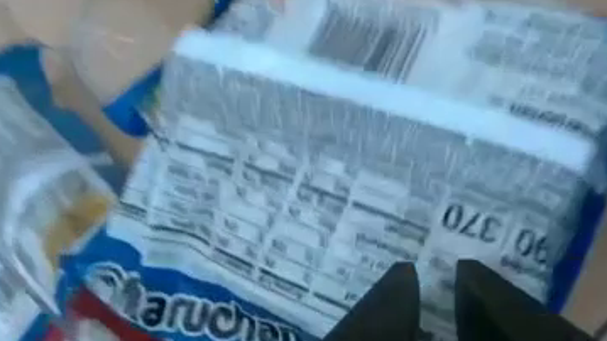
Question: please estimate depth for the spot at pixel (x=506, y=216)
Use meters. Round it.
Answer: 0.11m

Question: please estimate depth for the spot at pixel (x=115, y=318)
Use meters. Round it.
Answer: 0.23m

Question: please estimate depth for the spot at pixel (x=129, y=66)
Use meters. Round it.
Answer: 0.25m

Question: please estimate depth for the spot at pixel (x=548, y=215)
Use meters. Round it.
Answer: 0.10m

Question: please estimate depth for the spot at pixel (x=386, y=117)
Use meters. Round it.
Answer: 0.12m

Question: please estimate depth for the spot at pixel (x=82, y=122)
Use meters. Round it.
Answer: 0.26m

